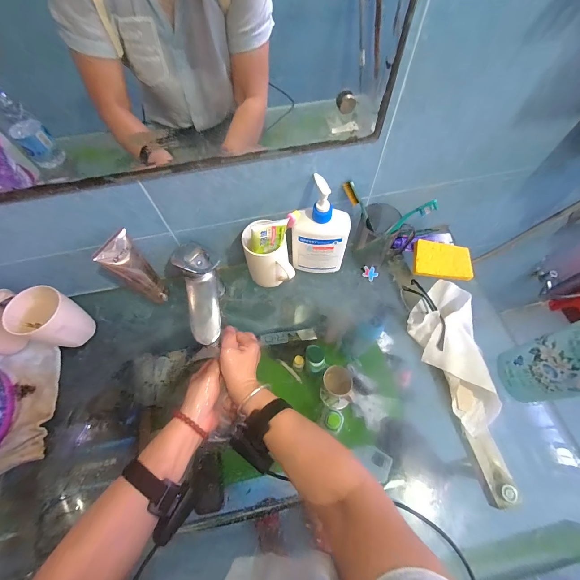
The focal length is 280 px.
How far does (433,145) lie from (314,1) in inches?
64.86

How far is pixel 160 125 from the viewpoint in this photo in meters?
0.795

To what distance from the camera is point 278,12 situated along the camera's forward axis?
1492 mm

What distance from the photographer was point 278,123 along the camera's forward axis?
78.0 cm

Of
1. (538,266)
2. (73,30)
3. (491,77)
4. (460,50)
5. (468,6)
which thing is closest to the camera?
(468,6)

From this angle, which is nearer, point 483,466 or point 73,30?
point 483,466

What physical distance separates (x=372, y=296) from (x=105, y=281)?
1.680ft

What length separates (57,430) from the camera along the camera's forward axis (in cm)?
44.1

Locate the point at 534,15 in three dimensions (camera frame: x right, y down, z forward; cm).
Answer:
(25.5, -28.5, 28.9)

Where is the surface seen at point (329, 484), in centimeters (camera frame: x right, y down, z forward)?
(4.5, 22.2, 31.6)

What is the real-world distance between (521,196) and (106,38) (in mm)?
923

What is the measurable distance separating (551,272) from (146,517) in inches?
51.37

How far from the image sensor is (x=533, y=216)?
64.5 cm

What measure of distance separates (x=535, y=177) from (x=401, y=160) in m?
0.322

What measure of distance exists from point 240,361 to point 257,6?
2.420ft

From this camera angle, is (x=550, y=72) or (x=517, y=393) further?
(x=517, y=393)

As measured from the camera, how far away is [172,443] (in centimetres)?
38.2

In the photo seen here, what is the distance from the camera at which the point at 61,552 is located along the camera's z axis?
11.18 inches

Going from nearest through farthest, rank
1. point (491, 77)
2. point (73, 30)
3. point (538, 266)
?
point (491, 77), point (73, 30), point (538, 266)

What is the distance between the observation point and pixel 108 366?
494 mm

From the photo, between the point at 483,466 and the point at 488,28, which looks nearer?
the point at 488,28

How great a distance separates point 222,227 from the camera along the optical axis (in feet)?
1.497

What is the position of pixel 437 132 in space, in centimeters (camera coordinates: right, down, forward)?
(20.7, -22.2, 39.0)
